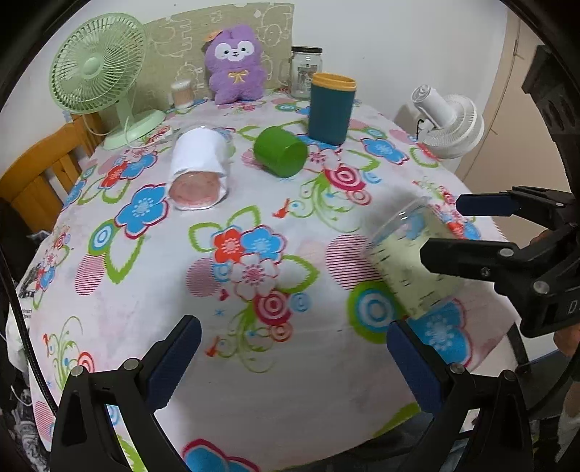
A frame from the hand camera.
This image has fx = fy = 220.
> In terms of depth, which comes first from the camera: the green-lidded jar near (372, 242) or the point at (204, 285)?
I don't see a green-lidded jar.
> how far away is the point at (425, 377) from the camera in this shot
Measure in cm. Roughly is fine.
Close to 7 centimetres.
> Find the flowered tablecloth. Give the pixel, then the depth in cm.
(254, 225), 22 centimetres
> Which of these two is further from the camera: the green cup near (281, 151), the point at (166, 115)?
The point at (166, 115) lies farther out.
